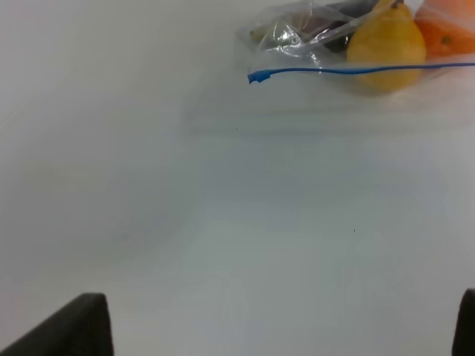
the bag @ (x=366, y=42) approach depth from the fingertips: 418 mm
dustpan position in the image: not found
